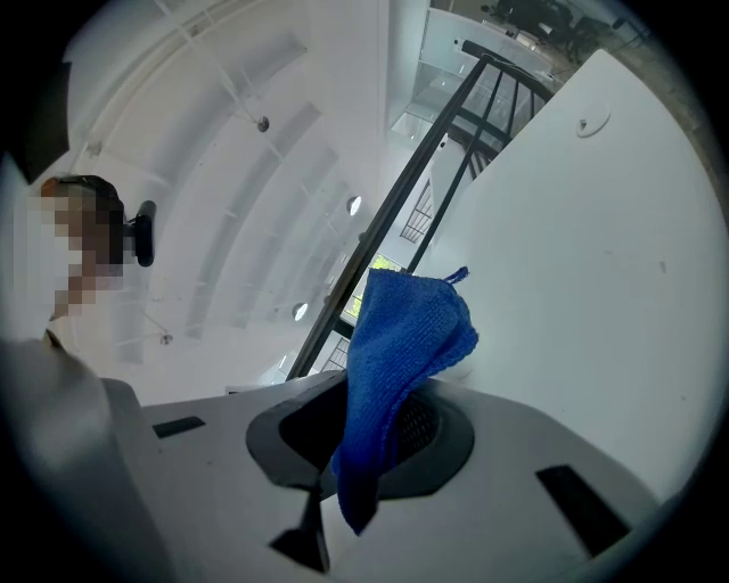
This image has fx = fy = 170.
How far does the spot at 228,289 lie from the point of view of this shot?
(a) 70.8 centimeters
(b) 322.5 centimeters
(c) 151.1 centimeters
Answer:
(b) 322.5 centimeters
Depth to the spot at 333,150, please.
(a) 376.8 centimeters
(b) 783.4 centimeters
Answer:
(a) 376.8 centimeters
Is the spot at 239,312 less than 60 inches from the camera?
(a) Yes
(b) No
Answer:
(b) No
